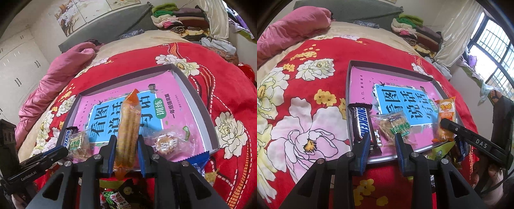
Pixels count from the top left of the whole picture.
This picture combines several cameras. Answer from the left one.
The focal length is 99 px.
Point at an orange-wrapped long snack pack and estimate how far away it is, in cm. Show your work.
Pixel: (128, 128)
Edges: (117, 133), (138, 135)
Span in the image = √((138 − 117)² + (135 − 133)²) = 21 px
Physical span ≈ 2.2 cm
Distance = focal length × physical span / span in the image = 99 × 2.2 / 21 = 10.4 cm
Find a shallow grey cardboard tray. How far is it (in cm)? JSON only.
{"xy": [199, 103], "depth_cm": 12.9}
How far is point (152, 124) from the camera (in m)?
0.17
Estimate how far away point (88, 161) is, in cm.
7.1
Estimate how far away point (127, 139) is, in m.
0.10
